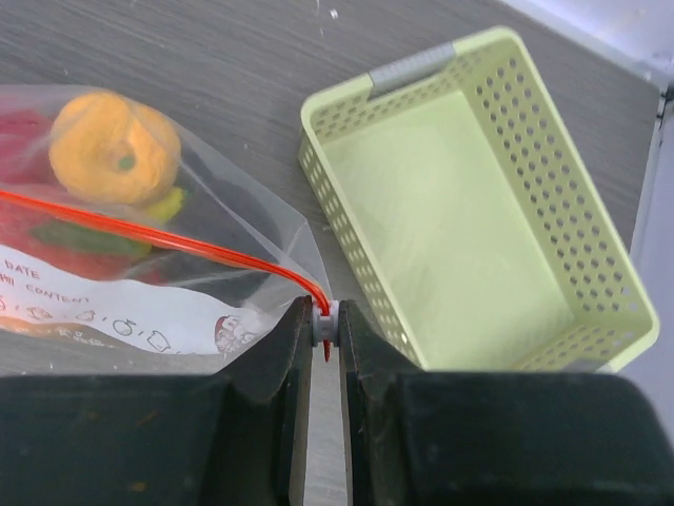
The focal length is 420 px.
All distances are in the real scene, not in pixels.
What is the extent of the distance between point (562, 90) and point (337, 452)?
1.490 ft

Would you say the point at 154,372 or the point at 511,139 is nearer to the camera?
the point at 154,372

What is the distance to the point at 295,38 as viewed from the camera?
0.39 meters

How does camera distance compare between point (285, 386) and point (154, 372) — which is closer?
point (285, 386)

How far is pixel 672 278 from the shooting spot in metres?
0.46

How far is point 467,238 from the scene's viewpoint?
1.323ft

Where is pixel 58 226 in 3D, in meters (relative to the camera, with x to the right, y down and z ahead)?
(-0.109, -0.013, 0.164)

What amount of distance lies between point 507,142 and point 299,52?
0.714ft

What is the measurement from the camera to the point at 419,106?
40.7 centimetres

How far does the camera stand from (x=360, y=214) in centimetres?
38.1

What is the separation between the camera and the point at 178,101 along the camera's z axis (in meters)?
0.36

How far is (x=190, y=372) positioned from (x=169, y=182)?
0.19 meters

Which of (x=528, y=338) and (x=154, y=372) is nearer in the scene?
(x=154, y=372)

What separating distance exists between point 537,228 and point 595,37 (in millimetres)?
267

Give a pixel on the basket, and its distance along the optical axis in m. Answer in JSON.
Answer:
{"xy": [574, 211], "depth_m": 0.368}

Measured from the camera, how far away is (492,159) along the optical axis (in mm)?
420

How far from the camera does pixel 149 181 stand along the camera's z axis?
197 millimetres

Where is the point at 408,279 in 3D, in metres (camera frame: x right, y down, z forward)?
(0.071, 0.020, 0.385)
